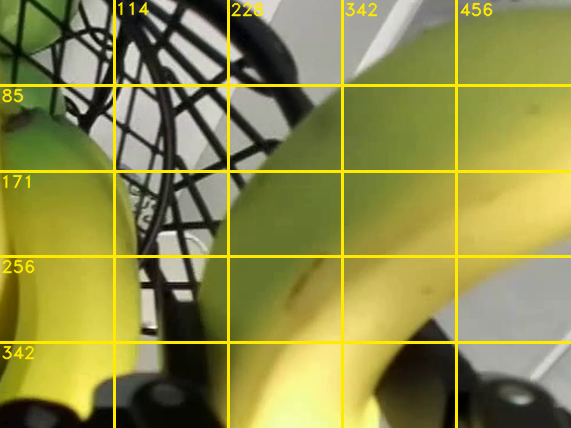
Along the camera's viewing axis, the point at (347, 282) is 14.0 cm out.
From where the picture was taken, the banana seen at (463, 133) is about 13.4 cm away.
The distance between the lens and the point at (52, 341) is 23.3 cm.
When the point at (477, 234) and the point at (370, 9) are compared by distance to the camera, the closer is the point at (477, 234).
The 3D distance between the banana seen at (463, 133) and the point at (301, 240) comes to 2.9 cm.
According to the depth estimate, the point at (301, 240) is 14.2 cm from the camera.
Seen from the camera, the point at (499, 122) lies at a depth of 13.2 cm.
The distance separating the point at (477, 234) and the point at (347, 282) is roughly 2.1 cm.
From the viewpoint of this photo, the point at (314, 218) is 14.2 cm away.
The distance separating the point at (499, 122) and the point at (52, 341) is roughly 14.7 cm.
